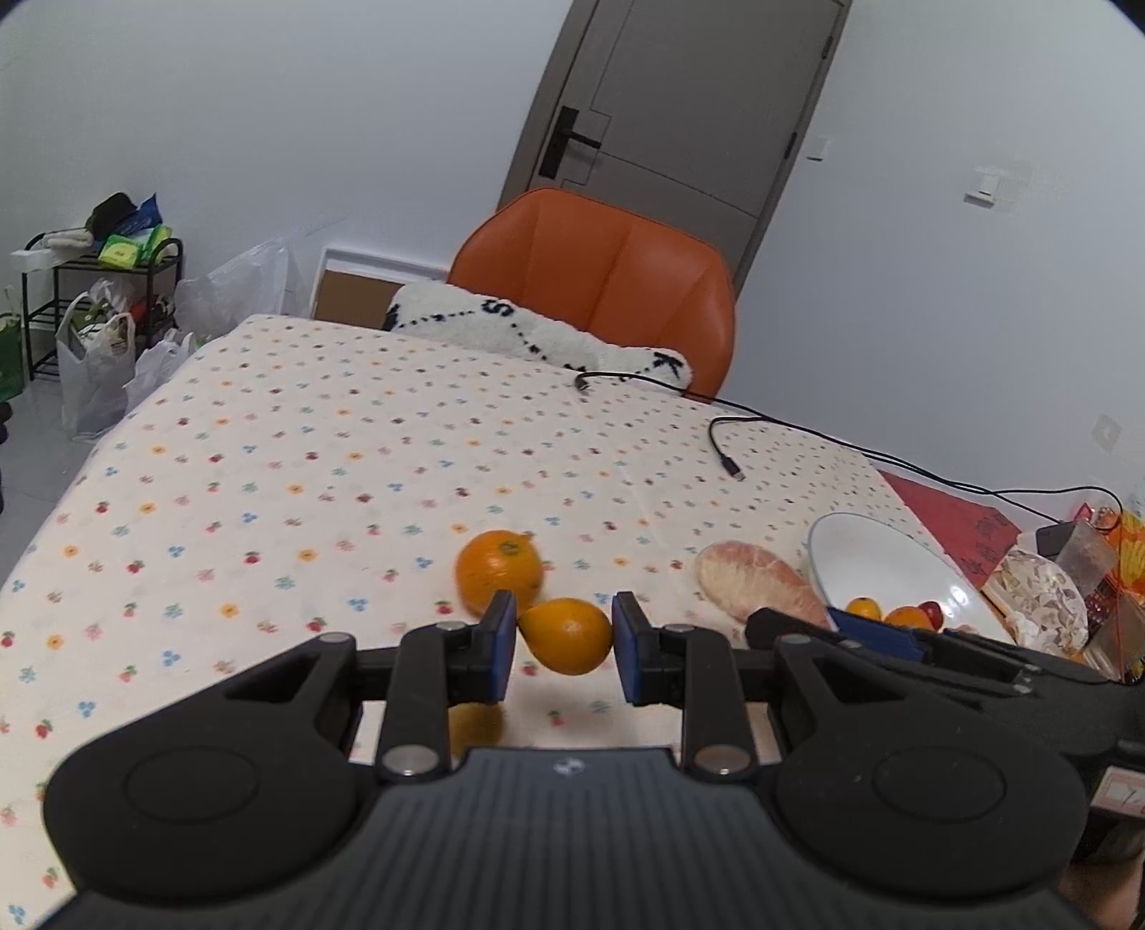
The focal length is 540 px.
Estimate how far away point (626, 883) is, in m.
0.040
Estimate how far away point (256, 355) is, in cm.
34.6
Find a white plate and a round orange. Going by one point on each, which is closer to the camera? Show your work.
White plate: pixel (860, 556), depth ≈ 34.5 cm
Round orange: pixel (494, 560), depth ≈ 21.4 cm
Depths: 21.4 < 34.5
Closer: round orange
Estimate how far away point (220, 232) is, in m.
1.297
